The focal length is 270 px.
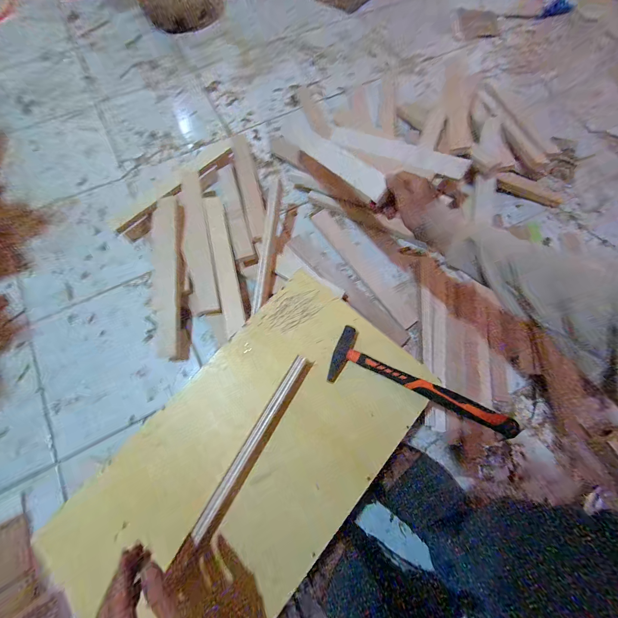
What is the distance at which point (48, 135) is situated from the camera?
0.76 meters

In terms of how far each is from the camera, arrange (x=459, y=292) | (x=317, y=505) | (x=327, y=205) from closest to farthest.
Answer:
(x=317, y=505) < (x=459, y=292) < (x=327, y=205)

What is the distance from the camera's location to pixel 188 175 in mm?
641

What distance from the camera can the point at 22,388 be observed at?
549 mm

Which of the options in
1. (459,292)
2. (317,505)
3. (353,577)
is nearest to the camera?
(317,505)

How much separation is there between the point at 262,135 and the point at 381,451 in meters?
0.81

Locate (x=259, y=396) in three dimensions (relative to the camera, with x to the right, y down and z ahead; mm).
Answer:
(-80, 141, 438)

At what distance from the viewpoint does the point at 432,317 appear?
56.0 centimetres

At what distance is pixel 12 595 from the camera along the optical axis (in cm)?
41.7

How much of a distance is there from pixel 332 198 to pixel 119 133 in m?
0.64

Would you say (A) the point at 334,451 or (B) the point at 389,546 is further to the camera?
(B) the point at 389,546

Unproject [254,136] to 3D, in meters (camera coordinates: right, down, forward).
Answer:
(-0.151, -0.478, 0.759)

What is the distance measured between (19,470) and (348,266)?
736mm

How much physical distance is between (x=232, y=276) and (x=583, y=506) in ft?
2.50

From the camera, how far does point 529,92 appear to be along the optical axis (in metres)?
0.86

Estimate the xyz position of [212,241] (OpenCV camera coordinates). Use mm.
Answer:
(-213, -148, 599)

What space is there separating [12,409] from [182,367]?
328mm

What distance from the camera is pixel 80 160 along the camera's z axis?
28.99 inches

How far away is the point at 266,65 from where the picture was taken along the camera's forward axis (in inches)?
32.53

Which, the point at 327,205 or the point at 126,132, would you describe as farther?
the point at 126,132

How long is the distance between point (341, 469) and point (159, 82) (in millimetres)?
1138

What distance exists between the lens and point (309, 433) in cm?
40.4
